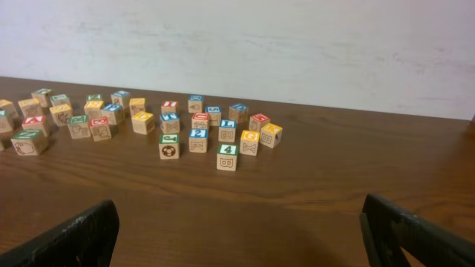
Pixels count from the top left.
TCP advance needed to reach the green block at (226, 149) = 25.8 centimetres.
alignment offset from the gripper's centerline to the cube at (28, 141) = 31.5 centimetres to the left, then 9.1 centimetres down.
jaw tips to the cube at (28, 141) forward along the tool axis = 24.9 centimetres.
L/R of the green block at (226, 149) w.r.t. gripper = Left.
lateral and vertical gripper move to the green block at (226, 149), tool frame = 1.5 centimetres to the left, then 10.8 centimetres down.
